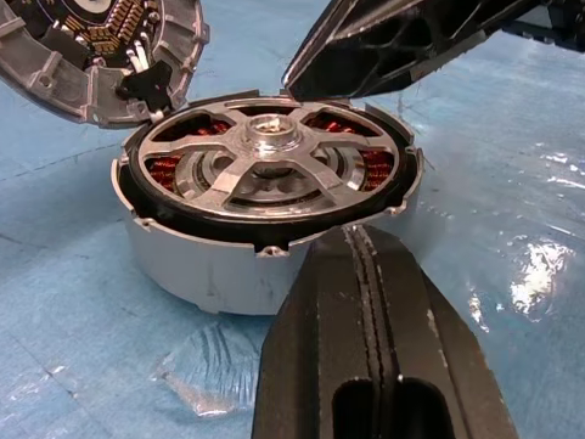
So how far is the spot at 113,290 from the spot at 352,32 in centimetres?
=> 10.7
So how far is the spot at 552,84 from the spot at 119,274 in centimetres?
=> 26.8
So how far is the spot at 34,159 from the spot at 296,168 in centimetres?
=> 13.8
Out of the spot at 113,290 and the spot at 552,84, which one is the farther away?
=> spot at 552,84
